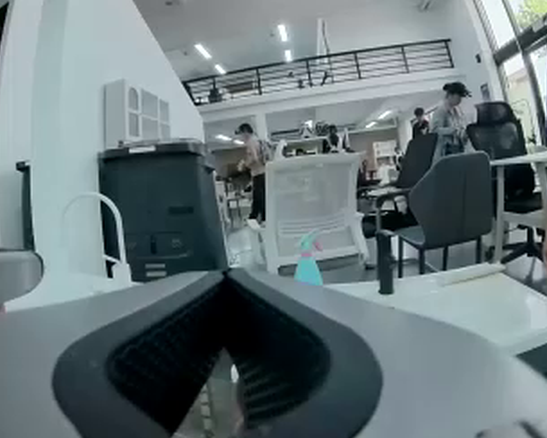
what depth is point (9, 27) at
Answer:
1.04 m.
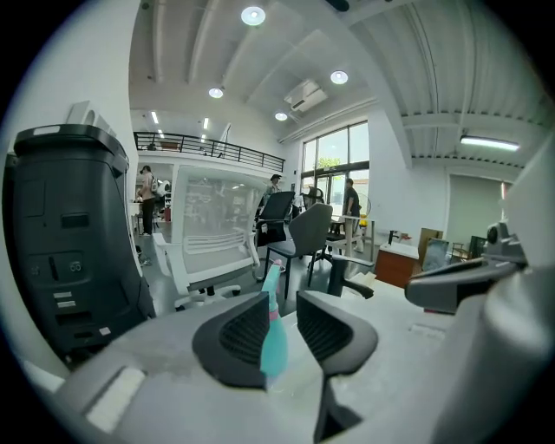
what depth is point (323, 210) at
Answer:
0.93 m.
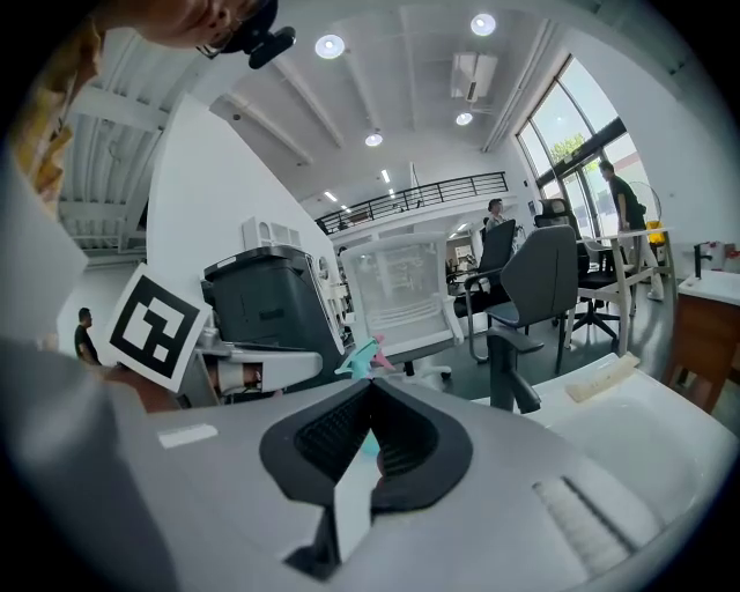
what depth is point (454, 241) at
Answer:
5.77 m.
